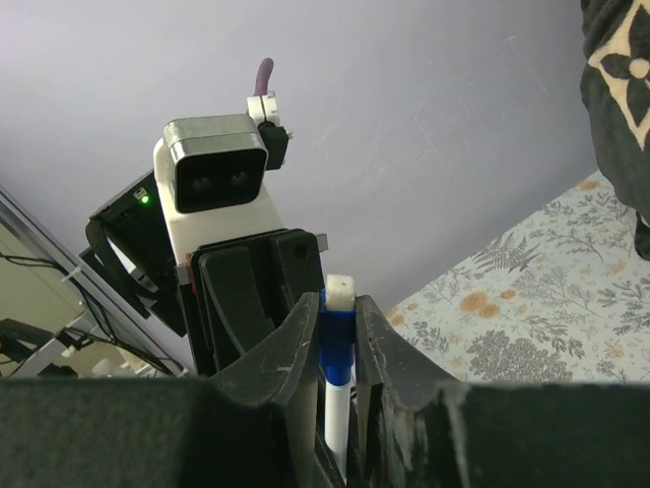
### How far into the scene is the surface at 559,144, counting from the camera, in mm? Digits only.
785

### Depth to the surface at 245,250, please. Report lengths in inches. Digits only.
8

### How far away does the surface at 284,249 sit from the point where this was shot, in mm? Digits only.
211

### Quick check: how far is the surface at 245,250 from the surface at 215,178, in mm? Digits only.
35

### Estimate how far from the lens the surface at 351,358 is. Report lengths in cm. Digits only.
13

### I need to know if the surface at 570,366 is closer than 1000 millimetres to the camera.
Yep

